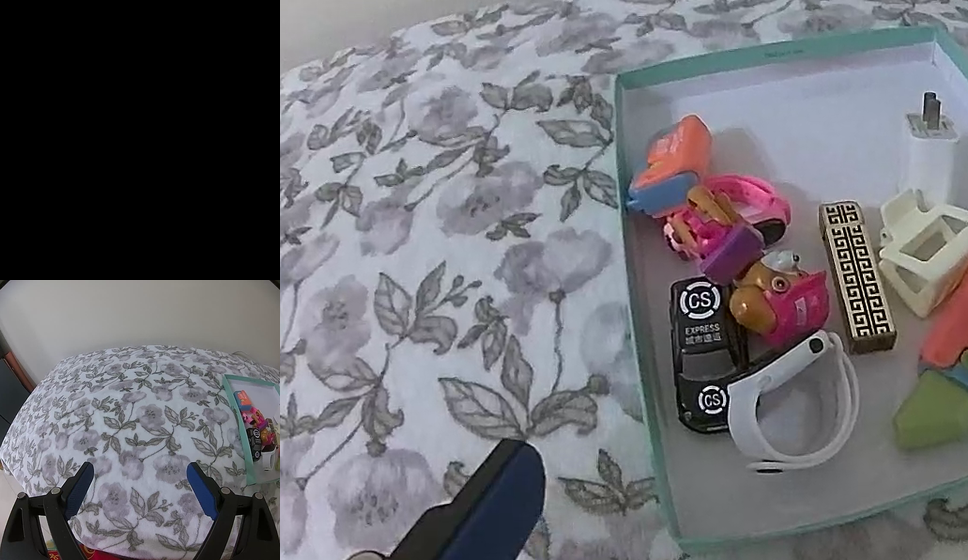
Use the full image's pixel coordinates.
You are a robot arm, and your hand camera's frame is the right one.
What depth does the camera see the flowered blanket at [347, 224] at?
Roughly 40.6 cm.
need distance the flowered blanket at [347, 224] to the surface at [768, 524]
Roughly 35.9 cm.
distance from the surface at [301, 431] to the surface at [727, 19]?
Roughly 43.9 cm.
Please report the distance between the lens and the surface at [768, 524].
Roughly 21.6 cm.
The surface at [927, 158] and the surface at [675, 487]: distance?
Roughly 19.5 cm.
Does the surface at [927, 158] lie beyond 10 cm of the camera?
Yep.
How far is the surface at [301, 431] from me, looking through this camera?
Roughly 30.6 cm.
